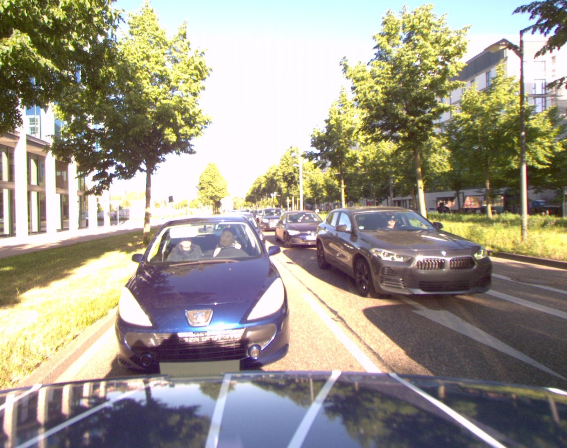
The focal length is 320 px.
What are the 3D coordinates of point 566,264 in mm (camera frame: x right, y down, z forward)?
(6256, 891, 8515)

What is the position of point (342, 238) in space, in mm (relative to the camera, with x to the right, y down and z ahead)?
(1060, 270, 6410)

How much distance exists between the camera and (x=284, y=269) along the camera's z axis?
29.0 feet

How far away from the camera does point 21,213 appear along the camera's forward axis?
63.3 ft

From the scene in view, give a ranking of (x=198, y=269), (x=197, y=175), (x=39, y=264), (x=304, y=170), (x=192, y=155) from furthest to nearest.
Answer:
(x=197, y=175) → (x=304, y=170) → (x=192, y=155) → (x=39, y=264) → (x=198, y=269)

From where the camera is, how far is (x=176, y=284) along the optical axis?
3240 millimetres

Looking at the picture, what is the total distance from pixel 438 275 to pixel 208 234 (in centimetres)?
334

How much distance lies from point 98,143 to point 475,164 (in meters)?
26.8

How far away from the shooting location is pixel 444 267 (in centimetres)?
498

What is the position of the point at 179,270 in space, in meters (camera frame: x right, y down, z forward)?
(-1.46, 0.65, 4.27)

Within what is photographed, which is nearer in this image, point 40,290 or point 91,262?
point 40,290

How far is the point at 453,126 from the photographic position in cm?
2926

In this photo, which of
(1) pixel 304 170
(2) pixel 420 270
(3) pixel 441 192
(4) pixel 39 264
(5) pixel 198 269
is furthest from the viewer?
(3) pixel 441 192

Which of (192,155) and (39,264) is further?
(192,155)

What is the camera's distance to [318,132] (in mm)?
24923

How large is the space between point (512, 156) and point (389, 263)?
24.8m

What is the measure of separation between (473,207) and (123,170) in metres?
48.4

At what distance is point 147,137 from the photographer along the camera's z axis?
10.8 metres

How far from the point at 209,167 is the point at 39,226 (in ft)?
96.8

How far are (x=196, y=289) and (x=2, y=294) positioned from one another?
5.80m

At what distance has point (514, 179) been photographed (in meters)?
37.1

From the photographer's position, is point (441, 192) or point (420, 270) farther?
point (441, 192)

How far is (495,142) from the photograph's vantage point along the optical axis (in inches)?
1020
